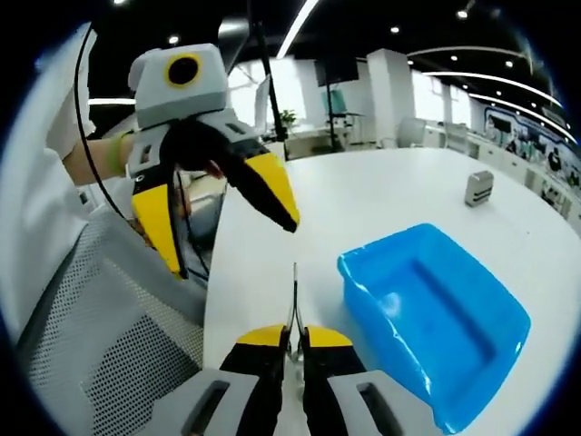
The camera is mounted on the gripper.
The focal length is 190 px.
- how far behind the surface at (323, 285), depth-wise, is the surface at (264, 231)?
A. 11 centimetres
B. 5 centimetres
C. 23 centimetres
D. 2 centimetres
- A.
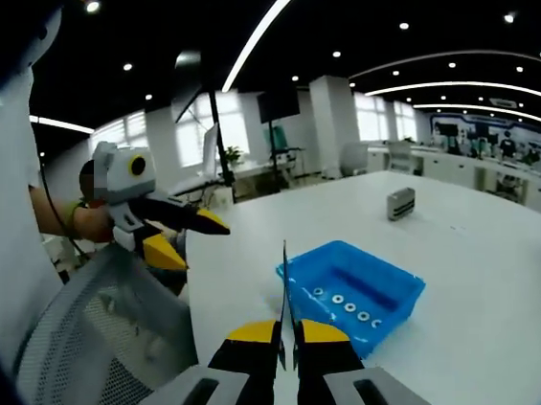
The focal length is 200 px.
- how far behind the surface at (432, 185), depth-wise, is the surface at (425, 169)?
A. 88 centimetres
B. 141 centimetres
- B.
